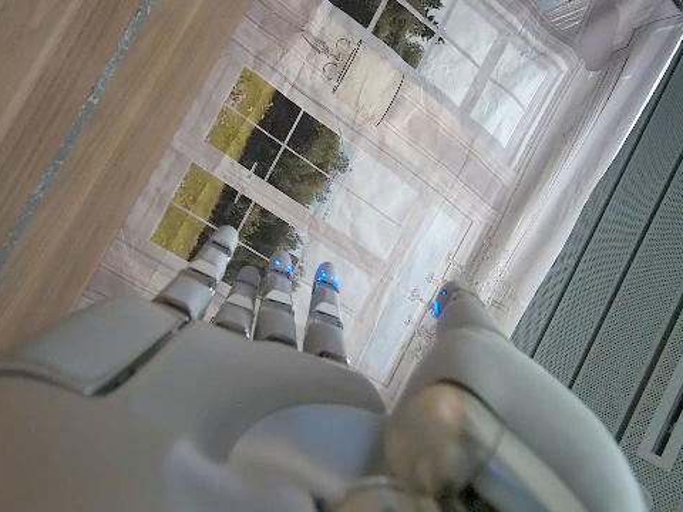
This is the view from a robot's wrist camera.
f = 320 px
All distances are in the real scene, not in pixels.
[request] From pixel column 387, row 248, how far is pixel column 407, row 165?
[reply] Approximately 163 mm
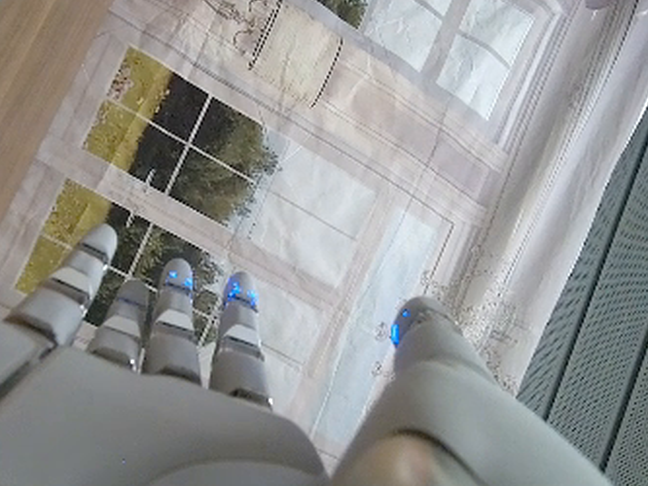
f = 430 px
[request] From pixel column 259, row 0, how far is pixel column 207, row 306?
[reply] Approximately 417 mm
